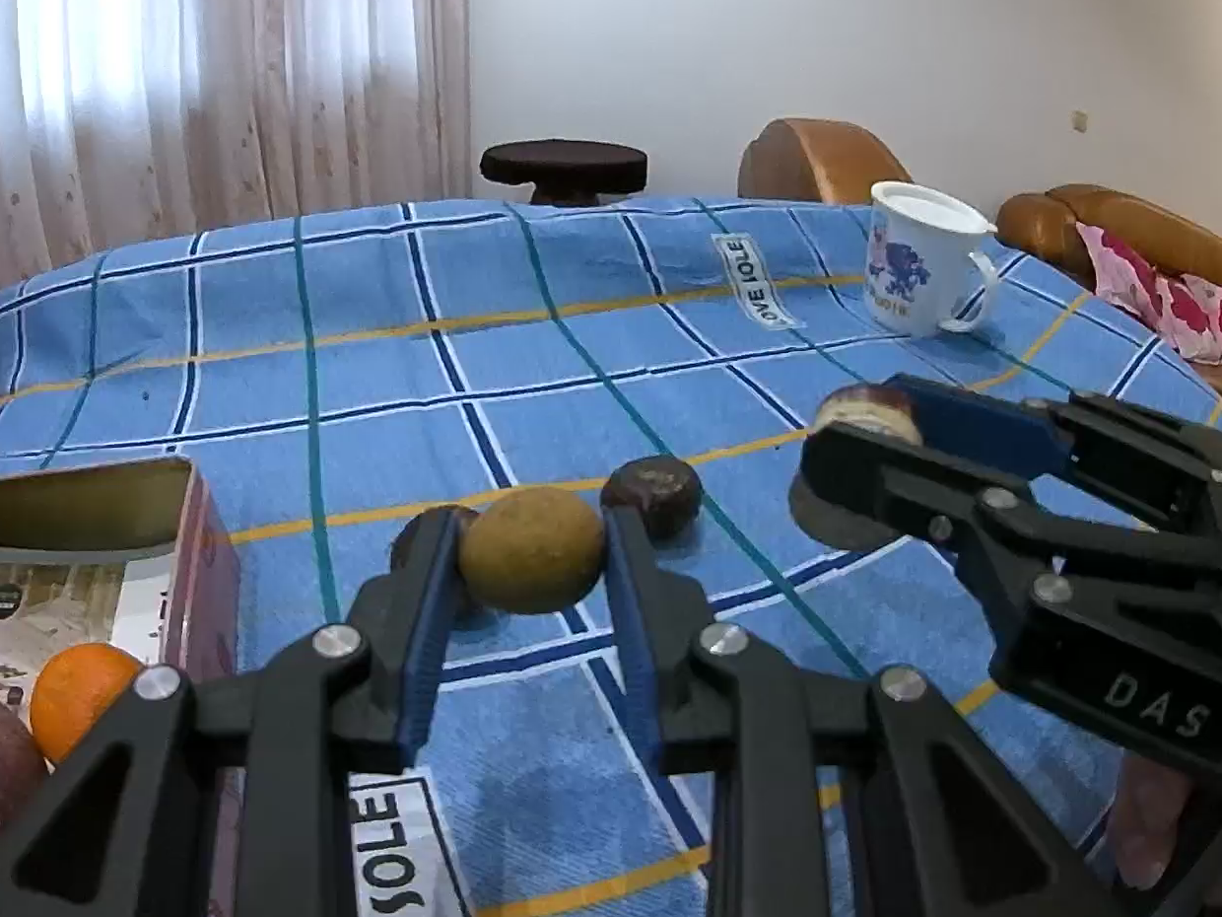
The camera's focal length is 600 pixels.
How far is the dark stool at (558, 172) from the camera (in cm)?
212.9
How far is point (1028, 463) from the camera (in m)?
0.12
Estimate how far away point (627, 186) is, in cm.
206.6
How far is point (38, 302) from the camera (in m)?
0.33
